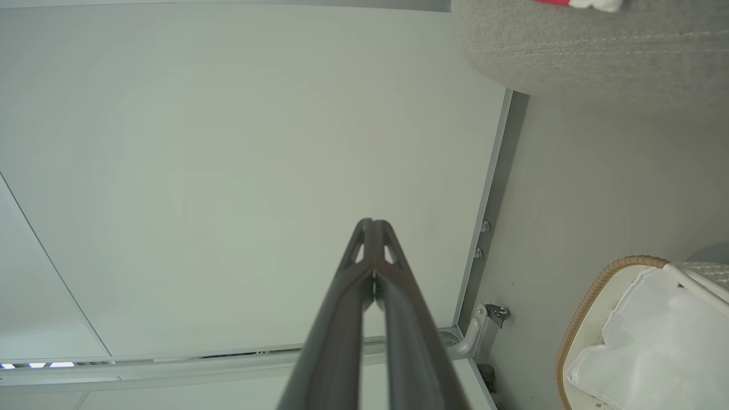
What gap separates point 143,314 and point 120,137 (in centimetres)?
53.5

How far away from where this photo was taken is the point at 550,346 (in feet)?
2.037

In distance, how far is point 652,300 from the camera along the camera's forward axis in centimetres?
34.1

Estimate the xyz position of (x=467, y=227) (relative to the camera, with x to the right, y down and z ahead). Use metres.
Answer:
(0.294, 0.066, 0.792)

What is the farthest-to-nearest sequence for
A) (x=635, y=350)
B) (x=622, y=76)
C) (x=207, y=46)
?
(x=207, y=46), (x=635, y=350), (x=622, y=76)

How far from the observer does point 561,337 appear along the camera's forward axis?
59.1cm

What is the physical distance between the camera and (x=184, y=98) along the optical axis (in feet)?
1.841

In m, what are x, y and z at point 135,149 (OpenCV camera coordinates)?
(-0.492, -0.118, 0.589)

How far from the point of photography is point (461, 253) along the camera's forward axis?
0.835m

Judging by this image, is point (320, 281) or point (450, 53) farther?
point (320, 281)

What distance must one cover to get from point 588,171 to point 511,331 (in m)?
0.483

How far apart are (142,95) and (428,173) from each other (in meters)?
0.643

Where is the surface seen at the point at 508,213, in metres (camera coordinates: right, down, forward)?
(0.398, 0.027, 0.768)

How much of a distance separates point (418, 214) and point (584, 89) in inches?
22.16

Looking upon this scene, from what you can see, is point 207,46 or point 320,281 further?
point 320,281

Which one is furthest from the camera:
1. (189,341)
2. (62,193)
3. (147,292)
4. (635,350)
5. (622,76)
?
(189,341)

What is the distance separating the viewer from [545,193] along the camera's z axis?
62.6 centimetres

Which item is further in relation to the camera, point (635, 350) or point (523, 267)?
point (523, 267)

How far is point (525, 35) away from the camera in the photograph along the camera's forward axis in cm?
21.6

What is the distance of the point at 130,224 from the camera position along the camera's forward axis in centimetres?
66.5

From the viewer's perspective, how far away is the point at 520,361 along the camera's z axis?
725mm

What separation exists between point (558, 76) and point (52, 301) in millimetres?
1185

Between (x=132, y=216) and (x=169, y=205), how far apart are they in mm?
96
